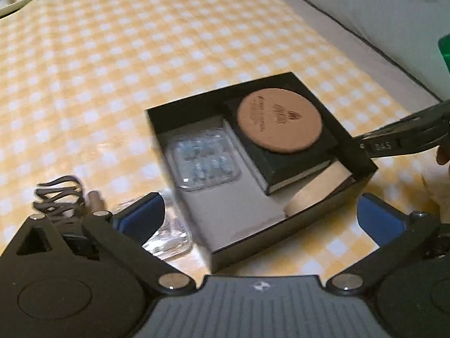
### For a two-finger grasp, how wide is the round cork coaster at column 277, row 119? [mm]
roughly 97 mm

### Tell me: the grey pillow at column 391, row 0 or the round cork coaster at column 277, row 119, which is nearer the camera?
the round cork coaster

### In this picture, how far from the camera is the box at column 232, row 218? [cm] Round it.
roughly 30 cm

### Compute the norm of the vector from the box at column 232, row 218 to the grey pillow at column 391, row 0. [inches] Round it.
roughly 22 in

